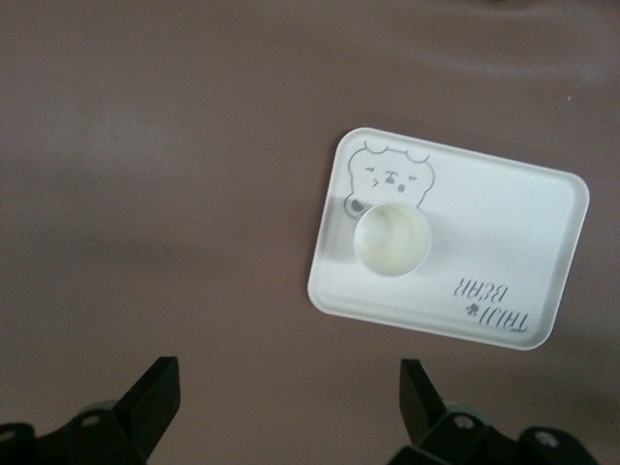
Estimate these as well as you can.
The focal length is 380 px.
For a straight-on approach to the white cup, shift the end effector 10.4 centimeters to the right and 4.3 centimeters up.
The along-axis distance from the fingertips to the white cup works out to 28.7 centimeters.
